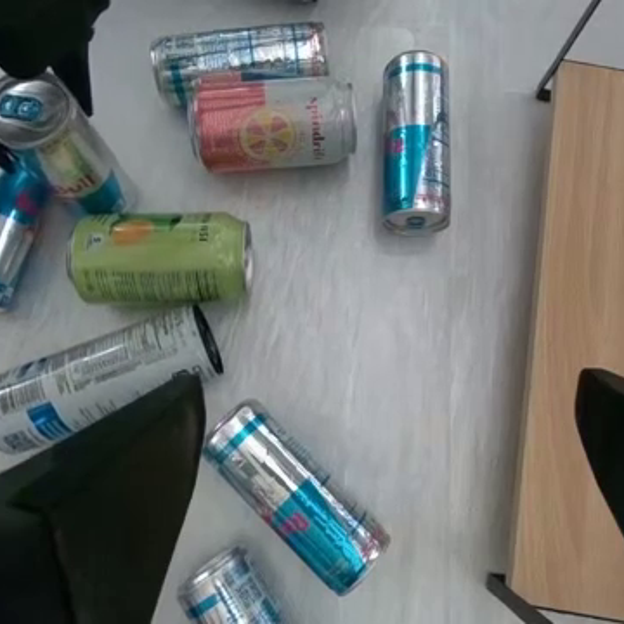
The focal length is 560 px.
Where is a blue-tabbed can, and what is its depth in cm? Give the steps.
Position in the image: (416, 75)
Opposite edges: (416, 51), (416, 233)
Size in pixels = 233 - 51 = 182 px
Physical size ~ 14.3 cm
Distance from the camera = focal length * physical size / size in pixels = 560 * 14.3 / 182 = 44.0 cm
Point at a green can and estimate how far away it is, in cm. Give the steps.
Position in the image: (148, 259)
Opposite edges: (68, 259), (250, 259)
Size in pixels = 250 - 68 = 182 px
Physical size ~ 12.7 cm
Distance from the camera = focal length * physical size / size in pixels = 560 * 12.7 / 182 = 39.1 cm
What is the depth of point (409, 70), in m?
0.435
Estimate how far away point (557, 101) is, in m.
0.437
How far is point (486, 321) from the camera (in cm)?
44.4
